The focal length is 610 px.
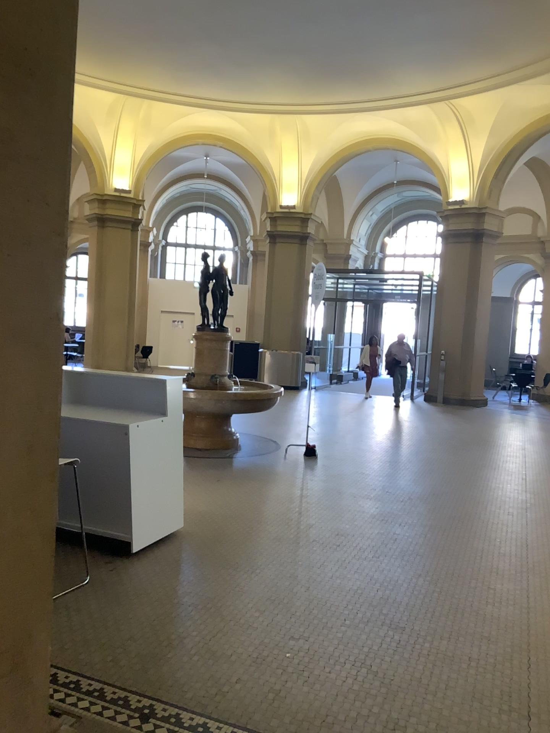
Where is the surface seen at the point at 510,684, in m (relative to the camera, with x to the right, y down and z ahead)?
(1.09, 1.51, 2.84)

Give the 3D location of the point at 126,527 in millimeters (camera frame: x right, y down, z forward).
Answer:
(-995, 1133, 4121)

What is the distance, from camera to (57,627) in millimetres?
3076

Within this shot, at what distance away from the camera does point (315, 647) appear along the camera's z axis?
9.98 ft

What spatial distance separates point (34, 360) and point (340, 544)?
3389 millimetres

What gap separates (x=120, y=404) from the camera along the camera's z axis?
187 inches

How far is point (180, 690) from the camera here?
2.63 meters

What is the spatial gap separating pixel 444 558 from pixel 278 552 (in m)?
1.19

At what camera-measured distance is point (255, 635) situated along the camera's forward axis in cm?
311

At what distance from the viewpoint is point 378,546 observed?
14.7 feet

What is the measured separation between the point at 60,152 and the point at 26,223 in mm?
226

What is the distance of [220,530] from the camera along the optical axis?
464 centimetres

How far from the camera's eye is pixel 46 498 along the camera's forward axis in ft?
5.38

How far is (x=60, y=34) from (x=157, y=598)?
2.89m

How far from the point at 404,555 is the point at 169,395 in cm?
211

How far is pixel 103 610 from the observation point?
130 inches

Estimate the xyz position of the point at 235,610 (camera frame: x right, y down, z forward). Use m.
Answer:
(-0.21, 1.39, 3.37)

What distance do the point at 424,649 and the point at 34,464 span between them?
2.36 meters
